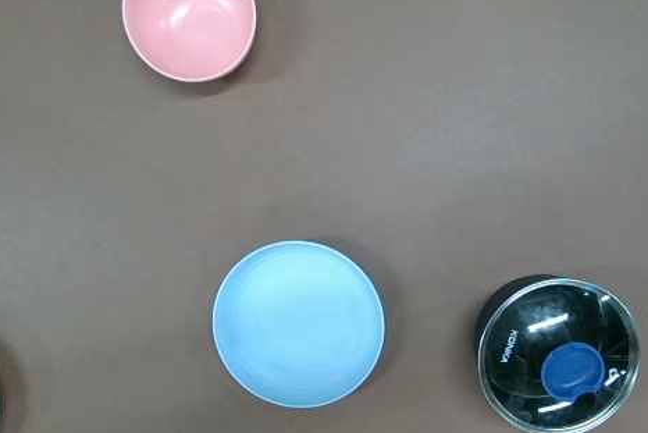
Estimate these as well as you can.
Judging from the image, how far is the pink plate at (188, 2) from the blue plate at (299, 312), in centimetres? I'd say 36.2 cm.
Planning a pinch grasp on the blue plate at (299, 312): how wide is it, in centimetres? Close to 19.6 cm.
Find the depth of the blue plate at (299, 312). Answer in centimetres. Approximately 63.7 cm.
